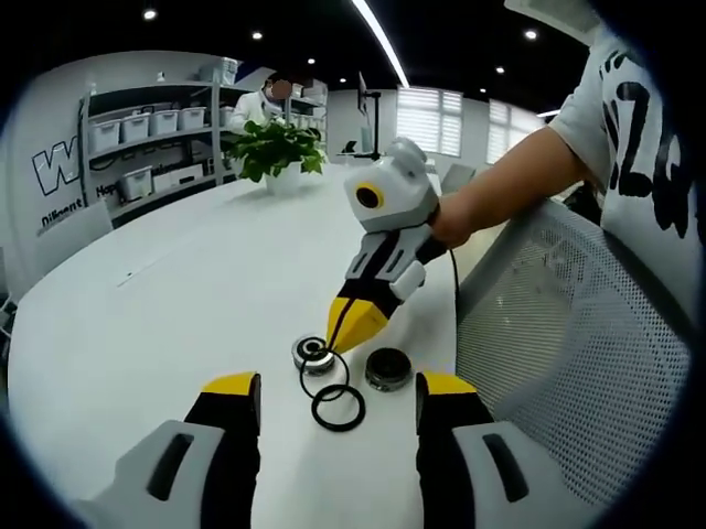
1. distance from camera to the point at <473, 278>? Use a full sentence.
The point at <473, 278> has a depth from the camera of 319 mm.
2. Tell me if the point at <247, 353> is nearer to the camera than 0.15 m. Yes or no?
no
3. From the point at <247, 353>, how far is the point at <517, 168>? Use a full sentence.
The point at <247, 353> and the point at <517, 168> are 387 mm apart.
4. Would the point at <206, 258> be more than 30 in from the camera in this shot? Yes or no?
no
